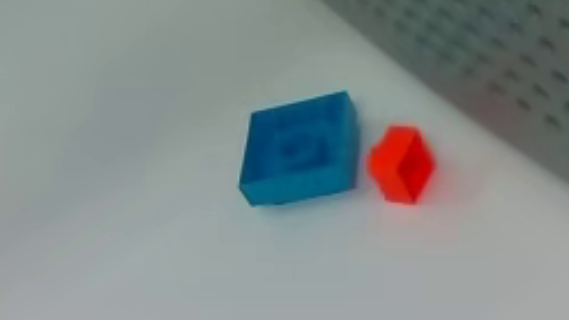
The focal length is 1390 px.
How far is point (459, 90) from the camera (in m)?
0.374
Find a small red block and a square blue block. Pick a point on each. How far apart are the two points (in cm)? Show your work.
Small red block: pixel (401, 164), depth ~ 37.7 cm
Square blue block: pixel (300, 143), depth ~ 40.8 cm
Difference in the image plane ~ 2.6 cm
Depth difference = 40.8 - 37.7 = 3.1 cm
Straight-line distance = sqrt(difference in the image plane**2 + depth difference**2) = sqrt(2.6**2 + 3.1**2) = 4.0 cm
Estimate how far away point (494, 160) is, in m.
0.383
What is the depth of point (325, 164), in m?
0.396
